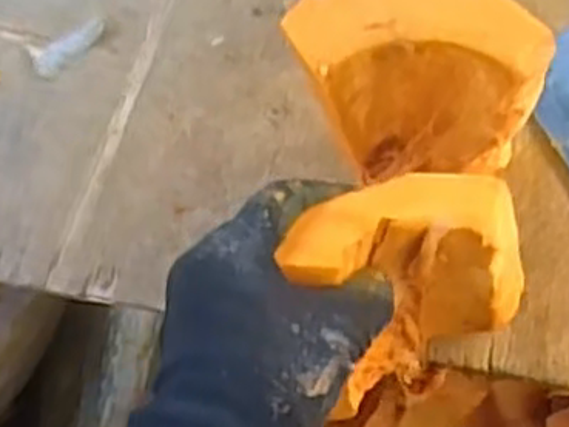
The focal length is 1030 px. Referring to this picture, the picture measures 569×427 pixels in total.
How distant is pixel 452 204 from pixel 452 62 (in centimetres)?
6.7

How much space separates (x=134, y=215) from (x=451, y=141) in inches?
6.38

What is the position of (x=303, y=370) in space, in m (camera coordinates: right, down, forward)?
(0.007, 0.054, 0.359)

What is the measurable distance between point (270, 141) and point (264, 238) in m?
0.17

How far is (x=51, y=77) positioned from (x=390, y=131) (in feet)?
0.64

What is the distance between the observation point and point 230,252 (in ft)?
1.21

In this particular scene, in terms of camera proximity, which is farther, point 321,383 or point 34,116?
point 34,116

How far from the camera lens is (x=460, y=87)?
17.39 inches

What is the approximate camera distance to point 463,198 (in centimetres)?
40.7

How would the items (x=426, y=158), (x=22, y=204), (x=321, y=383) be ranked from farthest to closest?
(x=22, y=204)
(x=426, y=158)
(x=321, y=383)

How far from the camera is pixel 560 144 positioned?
0.50 meters

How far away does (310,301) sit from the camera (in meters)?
0.37

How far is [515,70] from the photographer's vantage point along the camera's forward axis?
415 millimetres

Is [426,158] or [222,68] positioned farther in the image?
[222,68]

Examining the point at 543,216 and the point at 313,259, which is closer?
the point at 313,259

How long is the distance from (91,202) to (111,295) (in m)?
0.05

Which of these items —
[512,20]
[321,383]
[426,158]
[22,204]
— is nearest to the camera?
[321,383]

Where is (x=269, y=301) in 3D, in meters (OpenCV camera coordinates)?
(-0.005, 0.031, 0.364)

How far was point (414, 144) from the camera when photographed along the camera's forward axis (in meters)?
0.48

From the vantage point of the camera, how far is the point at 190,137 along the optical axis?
0.54m

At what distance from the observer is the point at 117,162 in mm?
535

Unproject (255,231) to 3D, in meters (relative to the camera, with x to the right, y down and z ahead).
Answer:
(-0.010, 0.007, 0.372)
